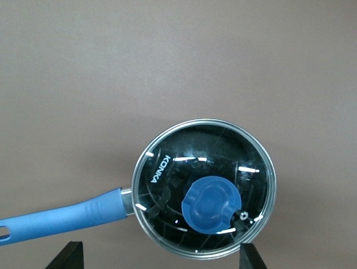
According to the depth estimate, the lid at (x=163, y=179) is 294 mm from the camera.
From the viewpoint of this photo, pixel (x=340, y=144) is 403 mm away.
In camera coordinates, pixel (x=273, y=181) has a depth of 319 mm.
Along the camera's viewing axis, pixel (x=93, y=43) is 373 mm out.
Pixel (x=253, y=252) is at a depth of 132 mm.
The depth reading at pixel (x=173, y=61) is 381 mm.
